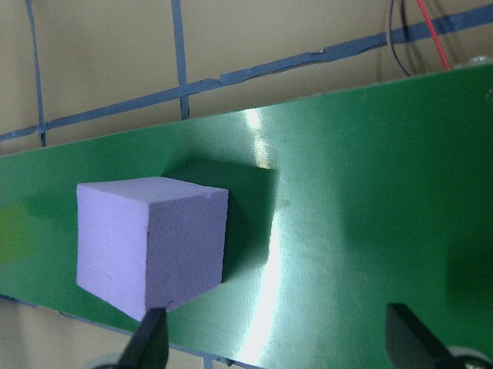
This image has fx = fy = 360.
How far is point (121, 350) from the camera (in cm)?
39.9
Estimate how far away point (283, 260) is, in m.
0.194
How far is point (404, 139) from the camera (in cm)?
15.7
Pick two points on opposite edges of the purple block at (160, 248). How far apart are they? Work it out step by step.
Physical size ≈ 8.2 cm
Endpoints: (78, 248), (223, 248)
Size in the image = 223 - 78 = 145 px
